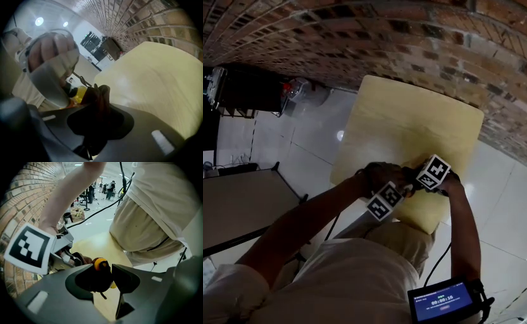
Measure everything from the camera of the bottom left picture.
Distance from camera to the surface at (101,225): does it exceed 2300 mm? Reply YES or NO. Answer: NO.
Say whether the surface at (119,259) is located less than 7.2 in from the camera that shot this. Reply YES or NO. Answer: NO.
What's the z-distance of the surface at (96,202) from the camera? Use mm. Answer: About 2428 mm.
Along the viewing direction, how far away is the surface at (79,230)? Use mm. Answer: About 1229 mm.
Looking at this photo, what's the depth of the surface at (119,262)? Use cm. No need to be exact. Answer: About 25 cm.
